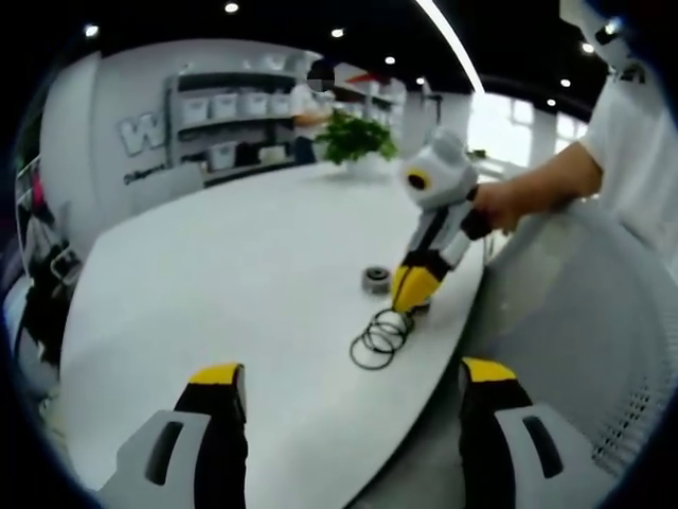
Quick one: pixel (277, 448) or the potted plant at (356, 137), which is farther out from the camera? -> the potted plant at (356, 137)
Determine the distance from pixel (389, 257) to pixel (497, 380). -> 30.9 centimetres
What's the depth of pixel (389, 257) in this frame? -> 37.6 centimetres
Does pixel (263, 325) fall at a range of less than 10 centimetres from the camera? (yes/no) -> no
